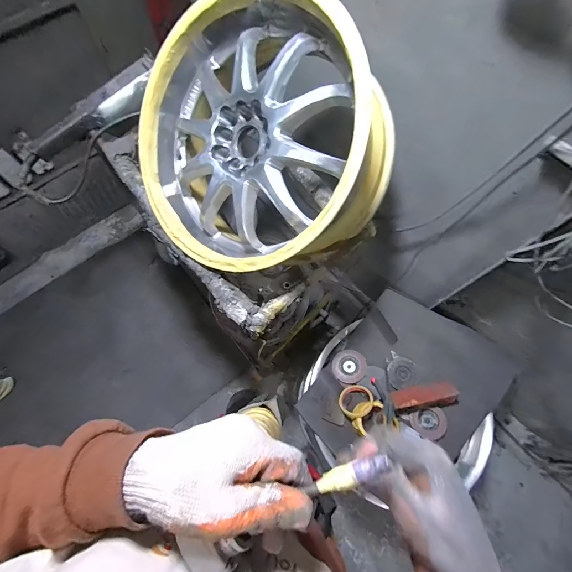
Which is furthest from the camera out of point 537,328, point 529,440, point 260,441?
point 529,440

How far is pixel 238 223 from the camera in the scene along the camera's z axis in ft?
1.927

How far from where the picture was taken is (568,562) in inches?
40.69

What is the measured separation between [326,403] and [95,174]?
1412mm

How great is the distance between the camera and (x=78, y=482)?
0.217m

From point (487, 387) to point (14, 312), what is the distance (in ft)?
5.571

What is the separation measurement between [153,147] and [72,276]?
0.997m

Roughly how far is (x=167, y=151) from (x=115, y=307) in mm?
889

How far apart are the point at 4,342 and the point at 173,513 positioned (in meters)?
1.456

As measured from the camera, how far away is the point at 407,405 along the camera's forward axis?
2.537 feet

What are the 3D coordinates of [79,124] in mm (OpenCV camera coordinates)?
(-482, -376, 728)

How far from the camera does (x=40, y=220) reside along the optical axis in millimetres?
1370

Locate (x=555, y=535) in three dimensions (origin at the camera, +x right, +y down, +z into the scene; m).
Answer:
(0.909, 0.842, 1.053)

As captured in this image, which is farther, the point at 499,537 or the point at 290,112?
the point at 499,537

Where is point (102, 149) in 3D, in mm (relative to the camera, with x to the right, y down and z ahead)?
(-430, -321, 733)

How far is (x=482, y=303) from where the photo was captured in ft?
2.970

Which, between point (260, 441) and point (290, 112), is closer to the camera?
point (260, 441)

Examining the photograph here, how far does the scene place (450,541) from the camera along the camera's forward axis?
9.34 inches

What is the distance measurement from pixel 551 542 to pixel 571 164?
4.231ft

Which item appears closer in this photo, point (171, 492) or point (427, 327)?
point (171, 492)

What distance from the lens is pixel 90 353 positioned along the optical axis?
4.101 ft

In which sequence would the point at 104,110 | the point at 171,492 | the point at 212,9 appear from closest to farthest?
1. the point at 171,492
2. the point at 212,9
3. the point at 104,110

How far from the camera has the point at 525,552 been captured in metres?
1.090
